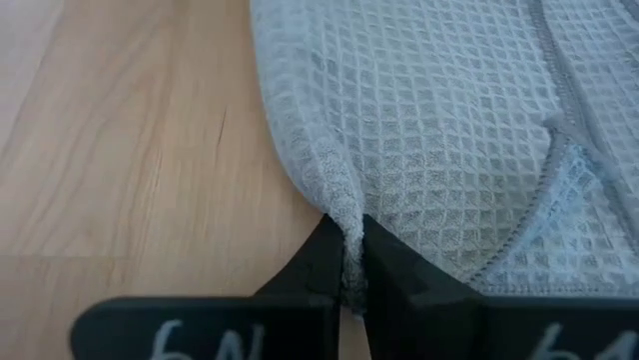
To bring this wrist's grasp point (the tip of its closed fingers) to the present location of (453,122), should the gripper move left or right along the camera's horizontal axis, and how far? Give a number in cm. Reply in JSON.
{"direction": "right", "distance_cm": 4.2}

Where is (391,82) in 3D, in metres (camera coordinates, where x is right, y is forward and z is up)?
(0.029, 0.130, 0.039)

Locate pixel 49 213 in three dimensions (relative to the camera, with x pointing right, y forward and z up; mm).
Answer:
(-84, 101, -11)

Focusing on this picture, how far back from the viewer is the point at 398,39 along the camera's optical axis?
141 mm

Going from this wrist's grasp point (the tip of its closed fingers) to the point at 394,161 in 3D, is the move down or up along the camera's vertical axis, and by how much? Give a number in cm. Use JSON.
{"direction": "up", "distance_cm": 2.5}

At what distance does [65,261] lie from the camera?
0.097 m

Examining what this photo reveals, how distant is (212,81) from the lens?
0.124 meters

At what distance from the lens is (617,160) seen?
0.133 meters

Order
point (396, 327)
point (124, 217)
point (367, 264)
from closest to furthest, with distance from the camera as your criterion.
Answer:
point (396, 327), point (367, 264), point (124, 217)

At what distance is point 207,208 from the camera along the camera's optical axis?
108 mm

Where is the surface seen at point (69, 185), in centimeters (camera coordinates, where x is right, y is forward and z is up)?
(-8.1, 10.4, -0.2)

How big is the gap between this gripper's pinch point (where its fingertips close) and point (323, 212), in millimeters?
12

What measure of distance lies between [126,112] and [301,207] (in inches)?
2.79

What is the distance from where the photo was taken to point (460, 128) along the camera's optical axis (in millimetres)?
127

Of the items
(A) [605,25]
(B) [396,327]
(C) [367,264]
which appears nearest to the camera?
(B) [396,327]

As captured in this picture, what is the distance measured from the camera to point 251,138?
11.7 cm

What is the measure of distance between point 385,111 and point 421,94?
0.060 ft

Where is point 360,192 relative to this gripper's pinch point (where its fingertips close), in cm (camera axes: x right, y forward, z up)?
(0.4, 0.3, 1.4)

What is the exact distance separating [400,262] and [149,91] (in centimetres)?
10.6

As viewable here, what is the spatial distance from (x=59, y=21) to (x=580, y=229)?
213mm

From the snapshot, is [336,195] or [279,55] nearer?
[336,195]

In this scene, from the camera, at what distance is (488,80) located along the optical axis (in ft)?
0.464

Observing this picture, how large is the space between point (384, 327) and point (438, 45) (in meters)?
0.123

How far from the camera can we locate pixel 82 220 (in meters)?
0.101

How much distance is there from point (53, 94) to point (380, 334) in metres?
0.132

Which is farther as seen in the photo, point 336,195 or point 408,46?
point 408,46

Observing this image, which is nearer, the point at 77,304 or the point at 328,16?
the point at 77,304
